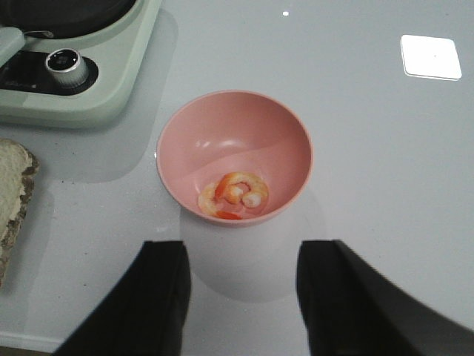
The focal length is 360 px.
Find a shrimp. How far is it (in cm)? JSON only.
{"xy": [252, 198], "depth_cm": 32.8}
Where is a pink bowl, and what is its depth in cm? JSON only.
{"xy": [226, 131], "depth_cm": 36.1}
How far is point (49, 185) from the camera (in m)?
0.358
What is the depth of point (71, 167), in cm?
36.8
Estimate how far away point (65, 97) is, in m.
0.335
